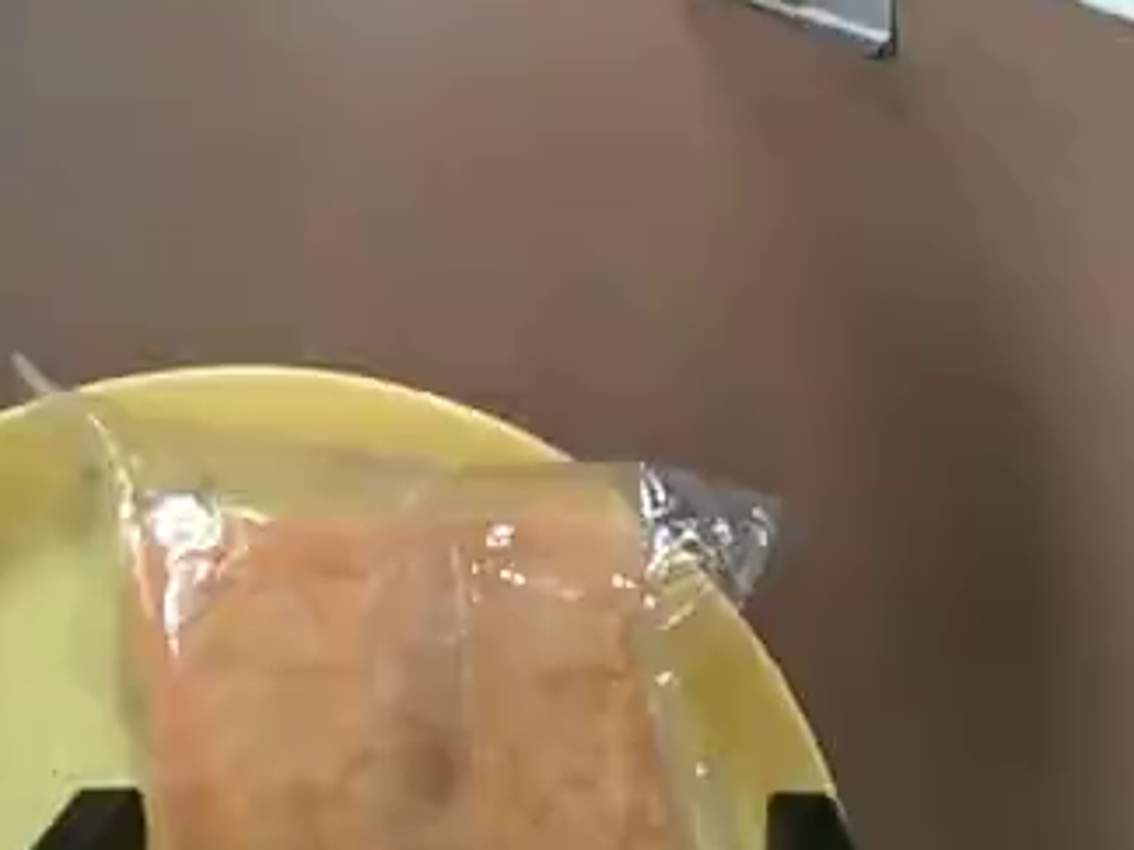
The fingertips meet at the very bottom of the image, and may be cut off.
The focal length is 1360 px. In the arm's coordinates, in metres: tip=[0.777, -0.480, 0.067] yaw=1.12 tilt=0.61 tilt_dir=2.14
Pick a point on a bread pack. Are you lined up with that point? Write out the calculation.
Bread pack: pixel (425, 732)
Spot straight below the gripper: (431, 844)
Gap right in the picture ≈ -0.001 m
Gap up in the picture ≈ 0.014 m
Picture right, in the arm's axes = (cos(yaw), sin(yaw)) = (cos(1.12), sin(1.12)) = (0.436, 0.900)
Picture up, in the arm's axes = (-sin(yaw), cos(yaw)) = (-0.900, 0.436)
Move = gap right · picture right + gap up · picture up = -0.001 · (0.436, 0.900) + 0.014 · (-0.900, 0.436) = (-0.013, 0.005) m
Target = tip + move = (0.777, -0.480) + (-0.013, 0.005) = (0.764, -0.475) m
Length of the move = √((-0.013)² + 0.005²) = 0.014 m
Lined up (within 0.02 m)? 0.014 < 0.02, so yes
